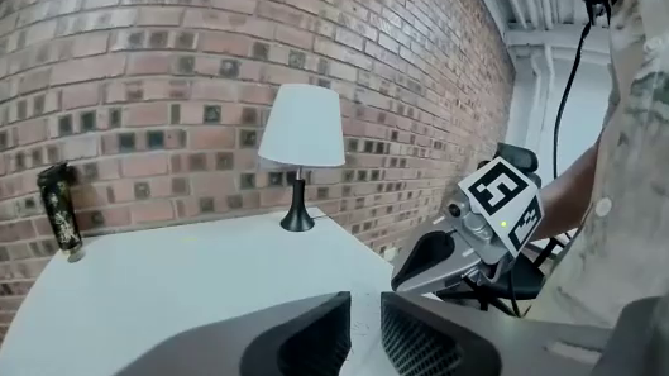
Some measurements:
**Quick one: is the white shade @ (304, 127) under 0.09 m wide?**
No

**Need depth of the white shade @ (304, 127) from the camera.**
Approx. 36.7 cm

